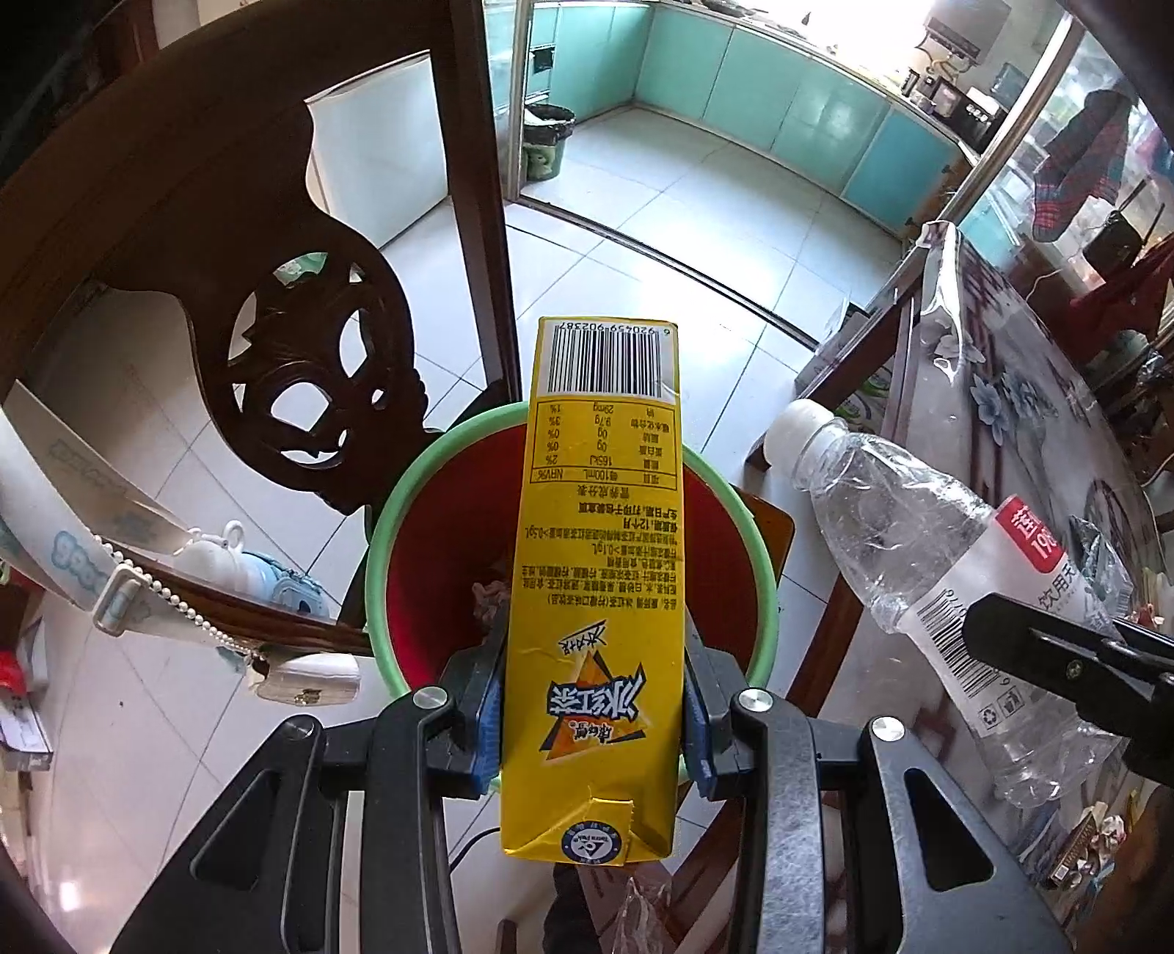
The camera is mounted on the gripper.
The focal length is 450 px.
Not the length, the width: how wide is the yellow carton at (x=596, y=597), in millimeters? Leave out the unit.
35
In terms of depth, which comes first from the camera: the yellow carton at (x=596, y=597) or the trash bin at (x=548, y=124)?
yellow carton
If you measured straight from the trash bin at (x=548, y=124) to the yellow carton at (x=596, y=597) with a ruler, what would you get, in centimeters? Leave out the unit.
174.0
